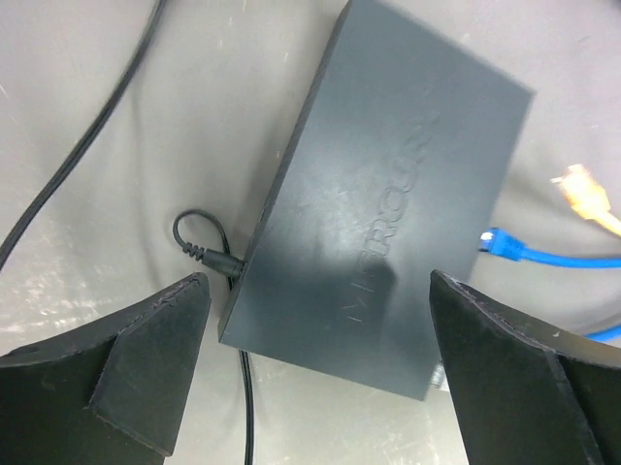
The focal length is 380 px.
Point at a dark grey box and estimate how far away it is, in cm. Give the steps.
Location: (389, 181)
Edges: (318, 370), (442, 38)
Span in the image = sqrt((442 - 318)**2 + (370 - 38)**2) = 354 px
Physical span ~ 15.6 cm
Depth = focal length * physical span / span in the image = 380 * 15.6 / 354 = 16.7 cm
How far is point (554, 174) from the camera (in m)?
0.219
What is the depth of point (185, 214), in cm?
16.7
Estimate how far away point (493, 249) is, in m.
0.191
